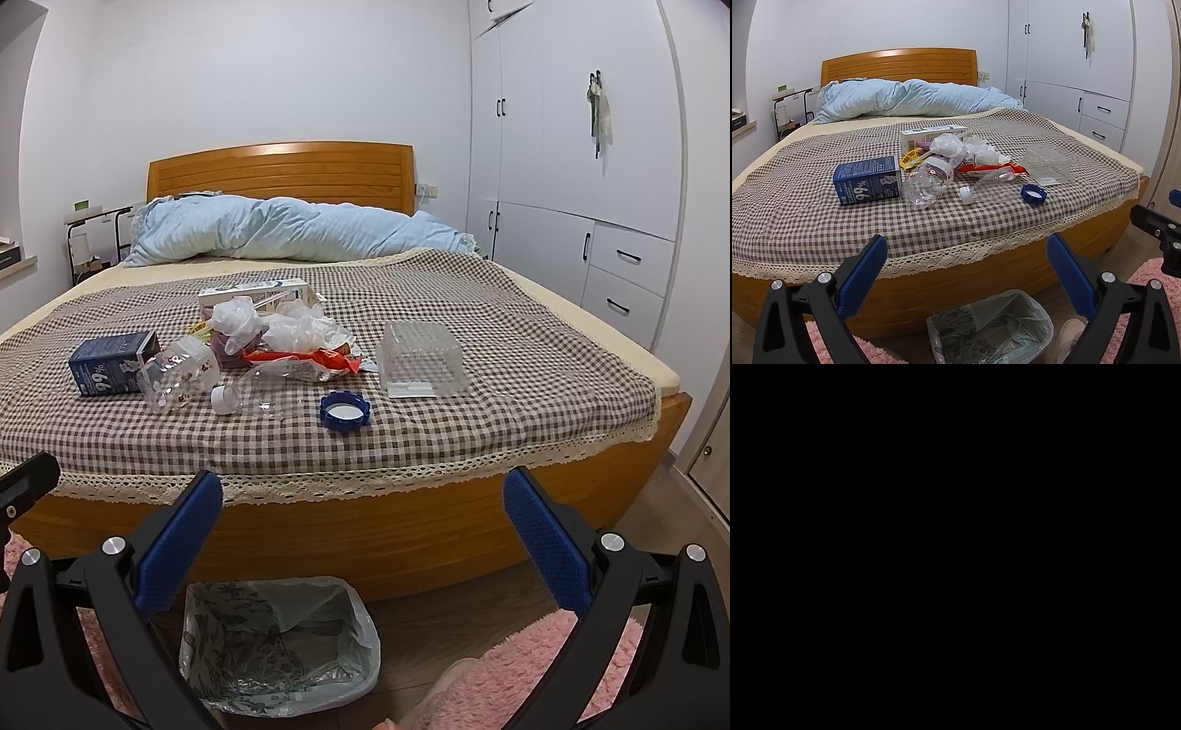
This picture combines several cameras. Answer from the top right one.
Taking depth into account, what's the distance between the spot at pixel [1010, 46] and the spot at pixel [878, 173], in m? 2.55
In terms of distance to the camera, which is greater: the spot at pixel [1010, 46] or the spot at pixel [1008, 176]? spot at pixel [1010, 46]
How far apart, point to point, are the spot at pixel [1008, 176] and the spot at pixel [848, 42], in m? 2.30
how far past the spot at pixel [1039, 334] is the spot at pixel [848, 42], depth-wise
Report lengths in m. 1.18
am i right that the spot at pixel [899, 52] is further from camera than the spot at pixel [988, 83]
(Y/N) N
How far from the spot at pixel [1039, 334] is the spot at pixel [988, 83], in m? 2.51
